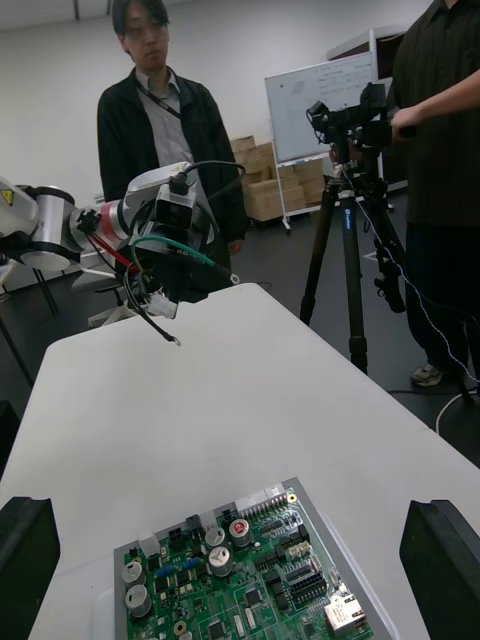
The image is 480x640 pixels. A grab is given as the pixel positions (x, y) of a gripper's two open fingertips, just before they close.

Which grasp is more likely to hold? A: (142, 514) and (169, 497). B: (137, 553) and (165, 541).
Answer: B

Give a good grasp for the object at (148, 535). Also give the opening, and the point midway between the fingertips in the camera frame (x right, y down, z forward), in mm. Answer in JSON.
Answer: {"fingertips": [[136, 551], [166, 541]], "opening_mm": 29, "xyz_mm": [-78, 210, 363]}

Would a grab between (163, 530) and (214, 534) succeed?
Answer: No

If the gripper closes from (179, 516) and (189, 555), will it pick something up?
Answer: Yes

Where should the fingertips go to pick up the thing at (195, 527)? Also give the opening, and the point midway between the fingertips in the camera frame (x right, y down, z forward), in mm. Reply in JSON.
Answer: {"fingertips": [[182, 516], [196, 550]], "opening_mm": 41, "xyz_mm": [-43, 201, 371]}

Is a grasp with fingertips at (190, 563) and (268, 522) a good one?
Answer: Yes

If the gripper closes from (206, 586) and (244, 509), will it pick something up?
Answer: Yes

